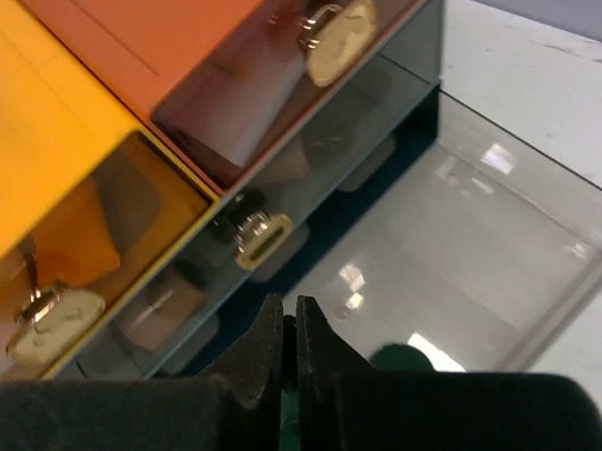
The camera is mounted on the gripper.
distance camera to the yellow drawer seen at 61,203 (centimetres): 15
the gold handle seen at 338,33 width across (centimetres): 4
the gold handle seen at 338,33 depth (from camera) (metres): 0.18
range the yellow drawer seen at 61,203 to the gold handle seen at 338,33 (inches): 5
